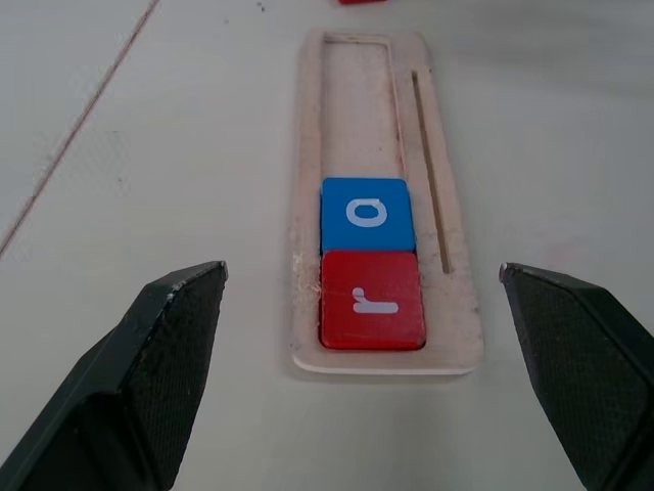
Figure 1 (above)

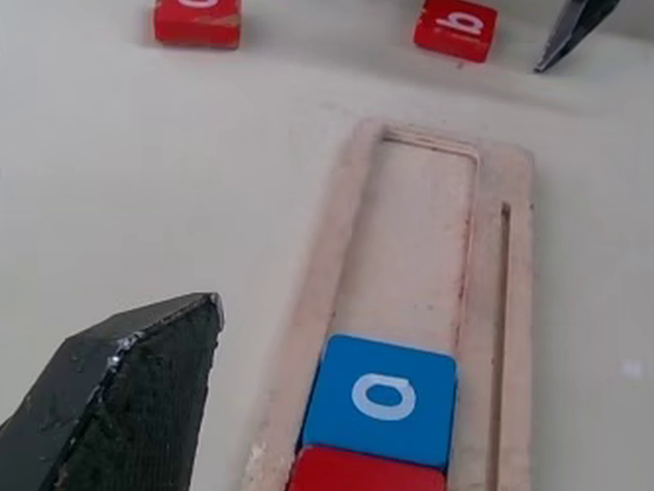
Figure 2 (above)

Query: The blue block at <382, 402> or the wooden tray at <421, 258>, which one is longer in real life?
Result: the wooden tray
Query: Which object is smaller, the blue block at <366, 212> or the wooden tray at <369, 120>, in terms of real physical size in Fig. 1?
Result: the blue block
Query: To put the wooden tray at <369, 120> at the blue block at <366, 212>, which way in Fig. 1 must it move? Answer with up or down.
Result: down
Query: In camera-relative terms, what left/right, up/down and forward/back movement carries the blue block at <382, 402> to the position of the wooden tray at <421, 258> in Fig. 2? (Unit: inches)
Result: 0.4 in to the right, 1.3 in up, 1.6 in forward
